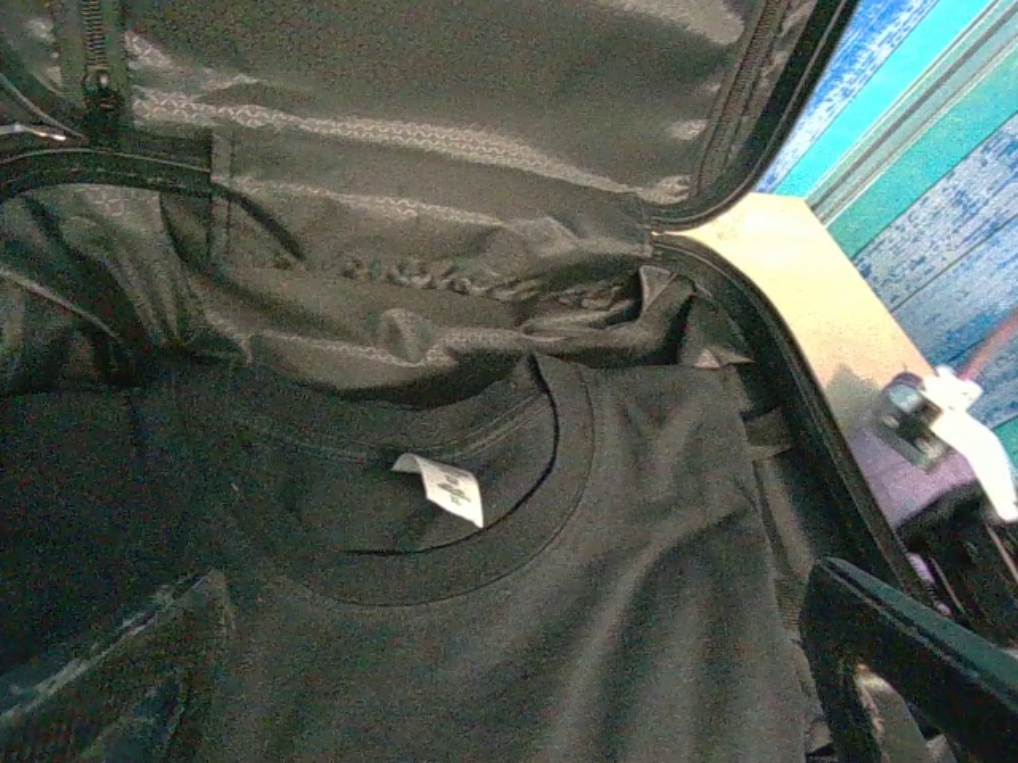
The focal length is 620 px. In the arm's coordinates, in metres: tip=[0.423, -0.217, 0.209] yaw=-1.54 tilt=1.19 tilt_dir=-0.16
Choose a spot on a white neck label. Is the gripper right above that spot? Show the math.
White neck label: at (441, 487)
Where the gripper would land: (332, 745)
Gap right in the picture ≈ 0.022 m
Gap up in the picture ≈ 0.085 m
Picture right, in the arm's axes = (cos(yaw), sin(yaw)) = (cos(-1.54), sin(-1.54)) = (0.031, -1.000)
Picture up, in the arm's axes = (-sin(yaw), cos(yaw)) = (1.000, 0.031)
Move = gap right × picture right + gap up × picture up = 0.022 × (0.031, -1.000) + 0.085 × (1.000, 0.031) = (0.086, -0.019) m
Target = tip + move = (0.423, -0.217) + (0.086, -0.019) = (0.509, -0.236) m
Length of the move = √(0.086² + (-0.019)²) = 0.088 m
Lined up (within 0.02 m)? 0.088 ≥ 0.02, so no
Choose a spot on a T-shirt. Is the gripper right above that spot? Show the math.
T-shirt: at (527, 622)
Where the gripper would land: (332, 745)
Gap right in the picture ≈ 0.068 m
Gap up in the picture ≈ 0.046 m
Picture right, in the arm's axes = (cos(yaw), sin(yaw)) = (cos(-1.54), sin(-1.54)) = (0.031, -1.000)
Picture up, in the arm's axes = (-sin(yaw), cos(yaw)) = (1.000, 0.031)
Move = gap right × picture right + gap up × picture up = 0.068 × (0.031, -1.000) + 0.046 × (1.000, 0.031) = (0.048, -0.067) m
Target = tip + move = (0.423, -0.217) + (0.048, -0.067) = (0.471, -0.284) m
Length of the move = √(0.048² + (-0.067)²) = 0.082 m
Lined up (within 0.02 m)? 0.082 ≥ 0.02, so no
